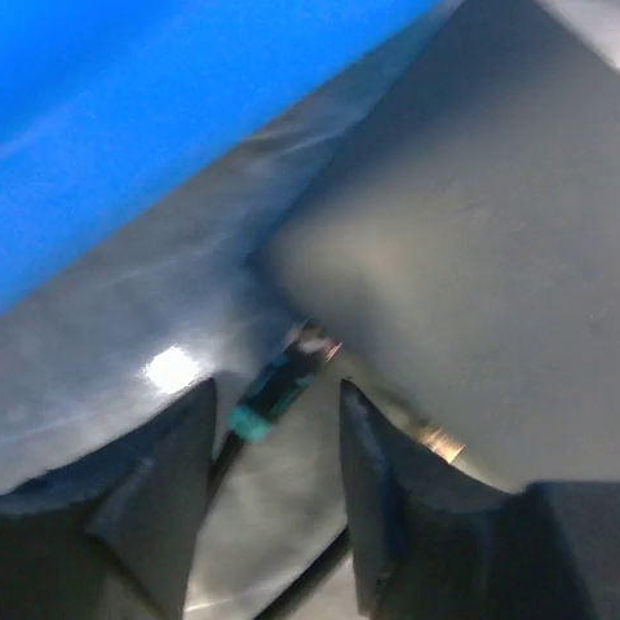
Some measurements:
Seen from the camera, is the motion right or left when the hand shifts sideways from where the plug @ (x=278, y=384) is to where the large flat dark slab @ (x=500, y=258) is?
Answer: Right.
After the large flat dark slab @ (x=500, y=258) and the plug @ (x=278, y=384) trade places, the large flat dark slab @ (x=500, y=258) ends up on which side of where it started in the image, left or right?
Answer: Left.
